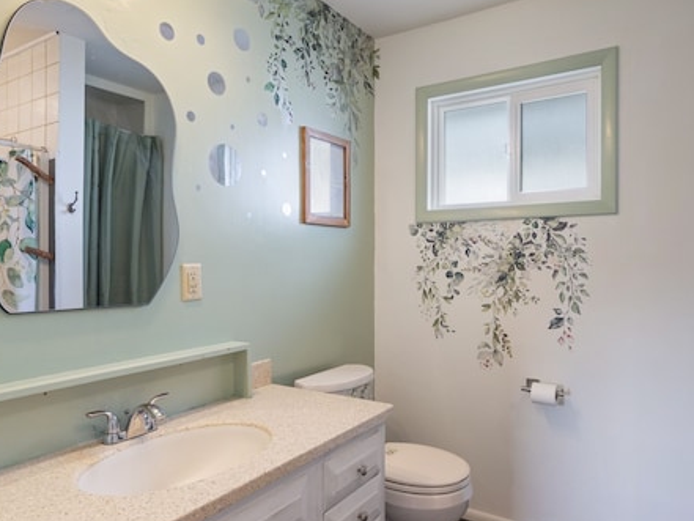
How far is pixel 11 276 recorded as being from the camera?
118 centimetres

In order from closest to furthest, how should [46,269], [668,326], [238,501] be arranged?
[238,501] → [46,269] → [668,326]

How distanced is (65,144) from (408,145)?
157 centimetres

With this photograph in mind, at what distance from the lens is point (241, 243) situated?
1.77m

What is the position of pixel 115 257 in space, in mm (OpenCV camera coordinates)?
(-661, -8, 1396)

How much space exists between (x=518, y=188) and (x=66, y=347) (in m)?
1.87

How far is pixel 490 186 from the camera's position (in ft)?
7.42

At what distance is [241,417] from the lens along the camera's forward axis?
1478 millimetres

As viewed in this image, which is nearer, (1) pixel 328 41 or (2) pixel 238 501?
(2) pixel 238 501

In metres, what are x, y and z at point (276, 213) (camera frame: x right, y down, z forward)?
(-0.28, -0.19, 1.92)

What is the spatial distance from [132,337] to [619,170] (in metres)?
1.92

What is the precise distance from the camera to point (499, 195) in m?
2.22

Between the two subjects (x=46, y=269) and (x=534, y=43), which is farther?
(x=534, y=43)

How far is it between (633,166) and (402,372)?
1.44 metres

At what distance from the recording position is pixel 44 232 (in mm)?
1248

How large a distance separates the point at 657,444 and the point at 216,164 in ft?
6.60

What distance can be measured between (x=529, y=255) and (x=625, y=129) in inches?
25.5

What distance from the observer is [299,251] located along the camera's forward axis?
80.0 inches

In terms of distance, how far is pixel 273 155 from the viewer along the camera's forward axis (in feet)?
6.24

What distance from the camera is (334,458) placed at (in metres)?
1.32

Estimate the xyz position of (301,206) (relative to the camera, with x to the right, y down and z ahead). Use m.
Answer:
(-0.19, -0.23, 2.04)

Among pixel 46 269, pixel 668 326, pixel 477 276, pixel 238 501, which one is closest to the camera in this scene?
pixel 238 501

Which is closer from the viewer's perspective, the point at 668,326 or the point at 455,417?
the point at 668,326
